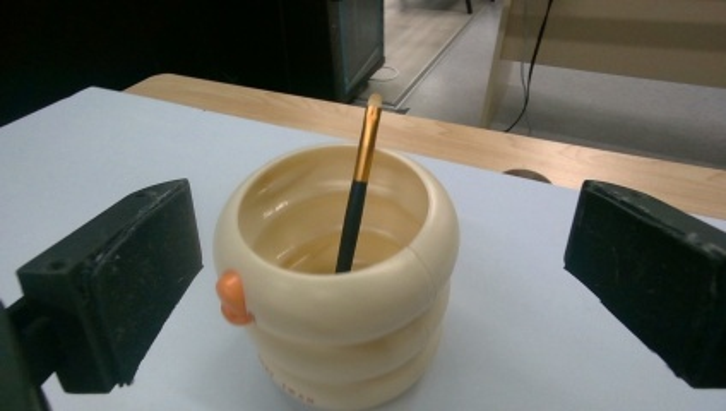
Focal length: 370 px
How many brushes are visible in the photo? One brush.
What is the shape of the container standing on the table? The container is rounded and roughly cylindrical, with bulging horizontal ridges.
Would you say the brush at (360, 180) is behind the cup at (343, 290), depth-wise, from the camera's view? yep
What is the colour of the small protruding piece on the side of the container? The small protruding piece is orange.
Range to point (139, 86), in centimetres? approx. 53.7 centimetres
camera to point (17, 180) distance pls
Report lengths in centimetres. approx. 34.1 centimetres
